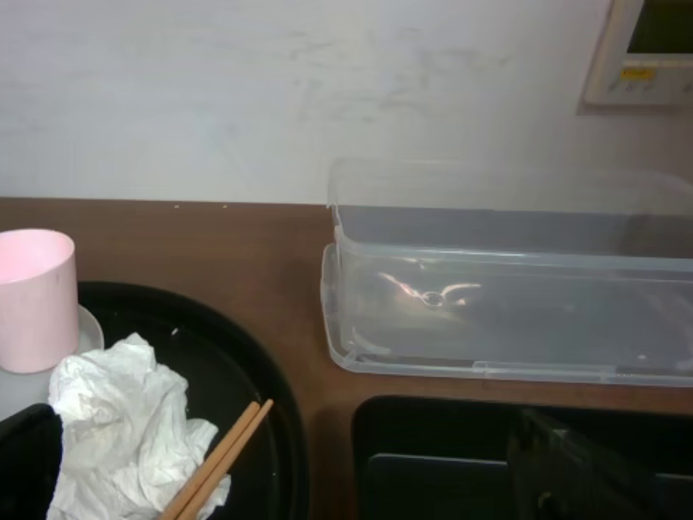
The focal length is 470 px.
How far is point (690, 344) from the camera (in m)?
0.331
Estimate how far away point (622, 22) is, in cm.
50.2
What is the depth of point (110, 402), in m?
0.269
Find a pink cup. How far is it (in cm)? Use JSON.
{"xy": [31, 312], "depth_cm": 30.0}
